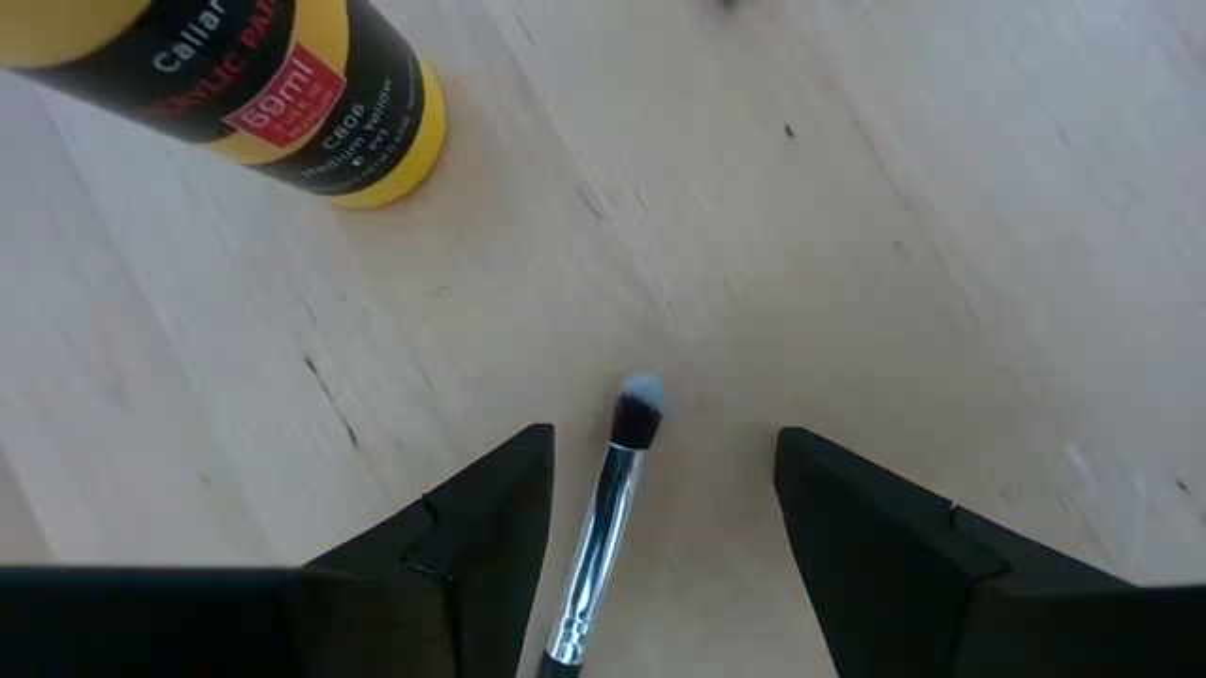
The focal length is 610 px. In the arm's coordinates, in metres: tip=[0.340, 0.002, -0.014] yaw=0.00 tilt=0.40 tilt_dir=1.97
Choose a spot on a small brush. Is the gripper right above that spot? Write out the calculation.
Small brush: at (603, 539)
Where the gripper would land: (665, 451)
Offset right in the picture ≈ -0.010 m
Offset up in the picture ≈ -0.014 m
Picture right, in the arm's axes = (cos(yaw), sin(yaw)) = (cos(0.00), sin(0.00)) = (1.000, 0.000)
Picture up, in the arm's axes = (-sin(yaw), cos(yaw)) = (0.000, 1.000)
Move = offset right × picture right + offset up × picture up = -0.010 × (1.000, 0.000) + (-0.014) × (0.000, 1.000) = (-0.010, -0.014) m
New position = tip + move = (0.340, 0.002) + (-0.010, -0.014) = (0.330, -0.012) m
Distance to move = √((-0.010)² + (-0.014)²) = 0.017 m
Lined up (within 0.02 m)? 0.017 < 0.02, so yes
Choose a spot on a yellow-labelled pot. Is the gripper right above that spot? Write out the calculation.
Yellow-labelled pot: at (264, 89)
Where the gripper would land: (665, 451)
Offset right in the picture ≈ -0.045 m
Offset up in the picture ≈ 0.050 m
Picture right, in the arm's axes = (cos(yaw), sin(yaw)) = (cos(0.00), sin(0.00)) = (1.000, 0.000)
Picture up, in the arm's axes = (-sin(yaw), cos(yaw)) = (0.000, 1.000)
Move = offset right × picture right + offset up × picture up = -0.045 × (1.000, 0.000) + 0.050 × (0.000, 1.000) = (-0.045, 0.050) m
New position = tip + move = (0.340, 0.002) + (-0.045, 0.050) = (0.295, 0.052) m
Distance to move = √((-0.045)² + 0.050²) = 0.067 m
Lined up (within 0.02 m)? 0.067 ≥ 0.02, so no
